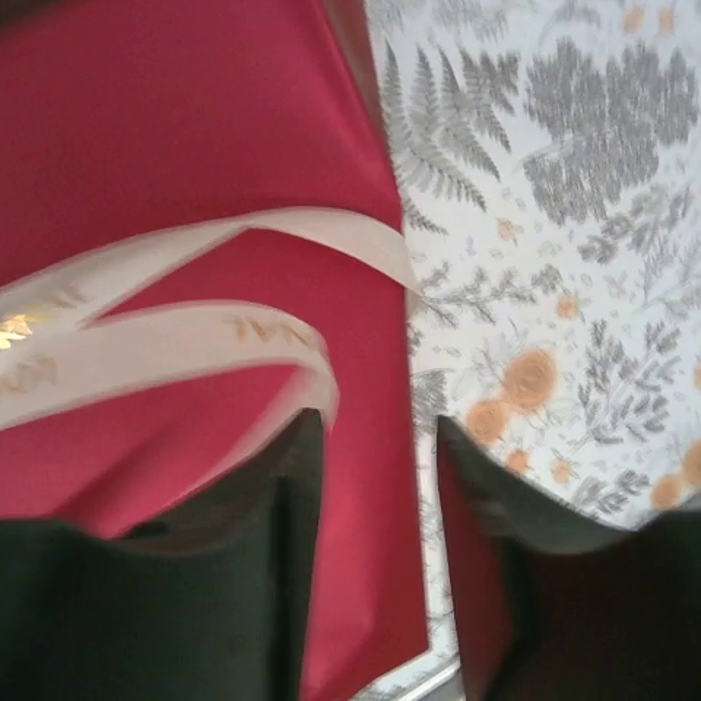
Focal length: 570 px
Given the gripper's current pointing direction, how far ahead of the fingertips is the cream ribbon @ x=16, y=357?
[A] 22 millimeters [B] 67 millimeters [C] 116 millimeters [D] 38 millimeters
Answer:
D
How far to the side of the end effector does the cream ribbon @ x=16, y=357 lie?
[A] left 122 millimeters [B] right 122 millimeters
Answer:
A
